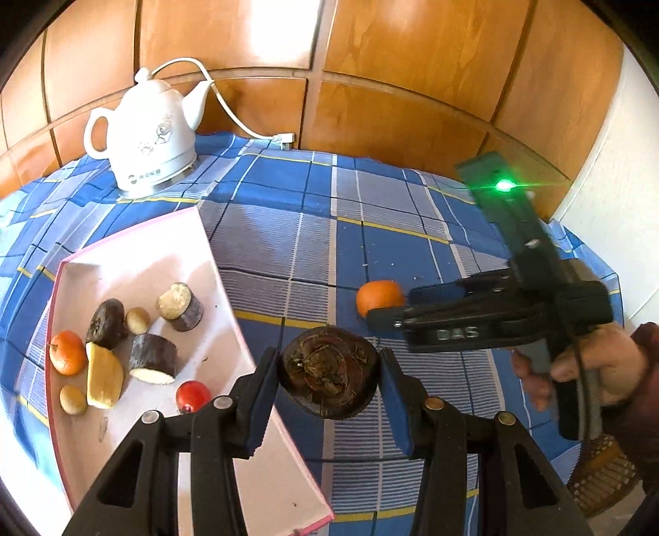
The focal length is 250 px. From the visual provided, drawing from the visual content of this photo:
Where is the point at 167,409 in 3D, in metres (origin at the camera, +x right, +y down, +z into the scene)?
(-0.117, 0.089, 0.143)

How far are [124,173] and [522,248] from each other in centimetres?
45.5

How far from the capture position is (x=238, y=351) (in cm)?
18.3

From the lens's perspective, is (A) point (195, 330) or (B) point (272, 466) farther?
(A) point (195, 330)

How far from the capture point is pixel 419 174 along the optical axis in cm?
45.7

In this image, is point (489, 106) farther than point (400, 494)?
Yes

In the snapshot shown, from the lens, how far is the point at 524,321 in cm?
9.3

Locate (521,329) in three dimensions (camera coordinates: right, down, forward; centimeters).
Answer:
(9.3, 2.0, 9.4)

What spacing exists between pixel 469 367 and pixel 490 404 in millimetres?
46

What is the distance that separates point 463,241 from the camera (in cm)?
34.2

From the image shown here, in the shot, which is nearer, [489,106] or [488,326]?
[488,326]

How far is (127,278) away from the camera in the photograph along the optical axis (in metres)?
0.20

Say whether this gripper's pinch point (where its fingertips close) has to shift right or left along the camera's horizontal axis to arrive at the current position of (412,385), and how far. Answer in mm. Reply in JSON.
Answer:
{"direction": "right", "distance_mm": 31}

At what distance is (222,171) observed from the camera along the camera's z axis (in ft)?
1.14

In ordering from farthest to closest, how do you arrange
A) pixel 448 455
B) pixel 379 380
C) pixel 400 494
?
pixel 400 494
pixel 379 380
pixel 448 455

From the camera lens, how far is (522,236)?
9.6 centimetres

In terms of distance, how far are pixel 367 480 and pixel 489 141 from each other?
0.64 m

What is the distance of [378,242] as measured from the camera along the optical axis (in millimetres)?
302

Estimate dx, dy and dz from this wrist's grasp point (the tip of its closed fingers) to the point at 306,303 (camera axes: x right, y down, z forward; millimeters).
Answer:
(-19, -21, 98)

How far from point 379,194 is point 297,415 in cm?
33.3

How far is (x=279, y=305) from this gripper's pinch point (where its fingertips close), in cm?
10.2

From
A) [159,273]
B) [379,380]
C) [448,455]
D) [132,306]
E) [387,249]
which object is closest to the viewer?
[448,455]

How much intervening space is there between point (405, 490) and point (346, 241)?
0.26 metres

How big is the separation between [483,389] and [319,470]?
0.553ft

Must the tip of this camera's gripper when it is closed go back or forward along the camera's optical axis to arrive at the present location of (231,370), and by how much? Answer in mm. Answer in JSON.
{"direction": "forward", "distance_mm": 42}

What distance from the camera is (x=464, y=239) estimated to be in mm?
347

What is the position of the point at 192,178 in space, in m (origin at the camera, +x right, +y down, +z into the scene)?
(-0.211, -0.170, 0.327)
